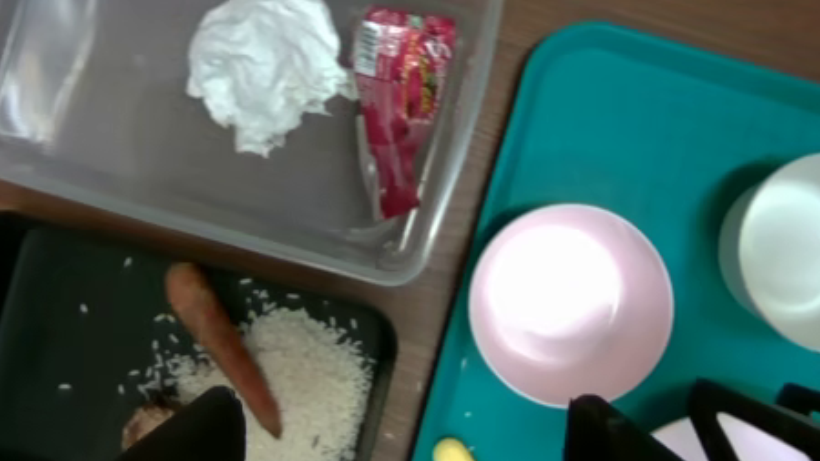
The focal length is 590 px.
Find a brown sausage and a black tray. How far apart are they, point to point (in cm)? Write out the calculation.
Brown sausage: at (192, 297), depth ≈ 36.6 cm
Black tray: at (0, 425), depth ≈ 38.6 cm
Difference across the image ≈ 16.1 cm
Depth difference = 38.6 − 36.6 = 2.0 cm
Straight-line distance = √(difference across the image² + depth difference²) = √(16.1² + 2.0²) = 16.2 cm
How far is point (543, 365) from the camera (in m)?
0.378
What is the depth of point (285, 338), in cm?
38.8
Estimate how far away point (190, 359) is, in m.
0.388
